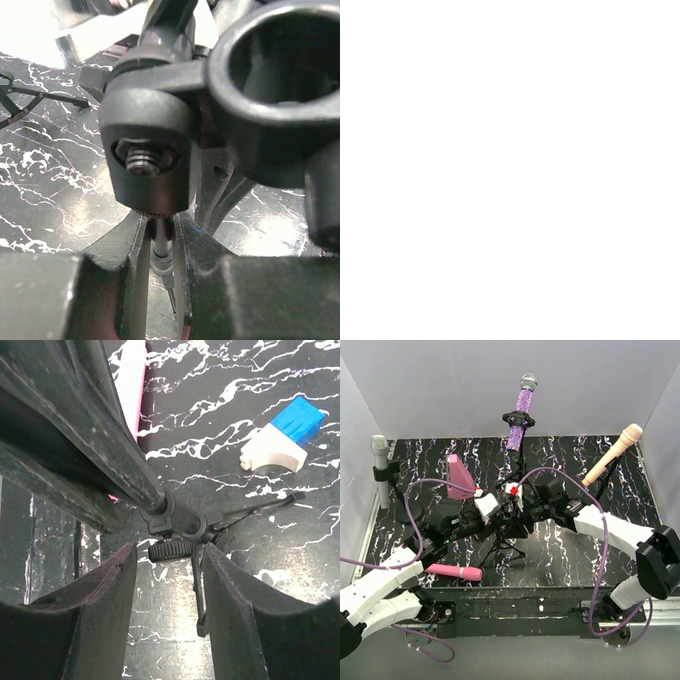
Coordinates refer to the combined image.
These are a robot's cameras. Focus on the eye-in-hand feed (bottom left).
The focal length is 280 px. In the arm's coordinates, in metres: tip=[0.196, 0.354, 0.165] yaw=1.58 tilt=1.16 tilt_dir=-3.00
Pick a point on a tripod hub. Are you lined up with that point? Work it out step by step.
Tripod hub: pixel (175, 526)
Going straight down, the gripper lands at: (169, 549)
Gap right in the picture ≈ 0.009 m
Gap up in the picture ≈ 0.008 m
Picture right, in the arm's axes = (cos(yaw), sin(yaw)) = (cos(1.58), sin(1.58)) = (-0.009, 1.000)
Picture up, in the arm's axes = (-sin(yaw), cos(yaw)) = (-1.000, -0.009)
Move = gap right × picture right + gap up × picture up = 0.009 × (-0.009, 1.000) + 0.008 × (-1.000, -0.009) = (-0.008, 0.009) m
Goal = tip + move = (0.196, 0.354) + (-0.008, 0.009) = (0.188, 0.363) m
Length of the move = √((-0.008)² + 0.009²) = 0.012 m
Lined up (within 0.02 m)? 0.012 < 0.02, so yes
